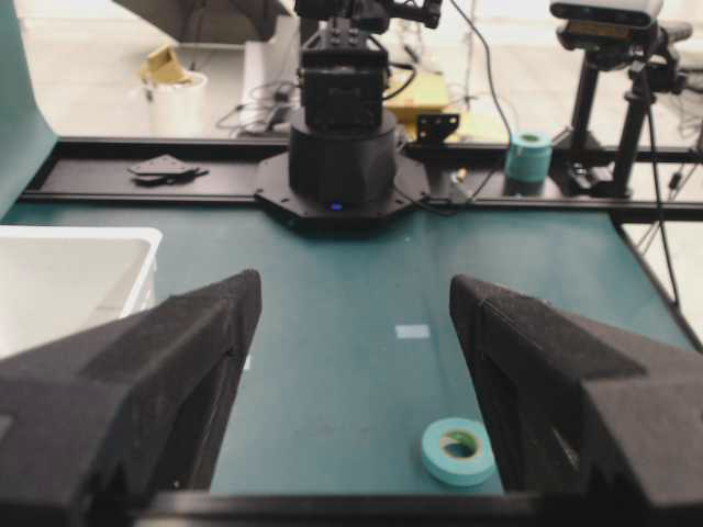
<question>The surface at (x=534, y=108) further away than the surface at (x=115, y=222)? Return JSON.</question>
<answer>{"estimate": true}</answer>
<question>Who is nearer to the camera, the surface at (x=222, y=470) or the surface at (x=453, y=243)? Return JSON.</question>
<answer>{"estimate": "surface at (x=222, y=470)"}</answer>
<question>Along the viewing direction, how far away is the surface at (x=324, y=440)? (in cm) Return JSON.</question>
<answer>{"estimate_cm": 51.4}</answer>
<question>Tell me how far it is between the surface at (x=222, y=470) and the surface at (x=324, y=440). (in cm) Return JSON.</question>
<answer>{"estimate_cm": 7.7}</answer>
<question>distance from camera to the surface at (x=491, y=147)? (in cm) Return JSON.</question>
<answer>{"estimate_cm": 96.6}</answer>
<question>Please estimate how far the surface at (x=491, y=147) lies from the surface at (x=75, y=142). (in cm) Return JSON.</question>
<answer>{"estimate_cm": 56.9}</answer>
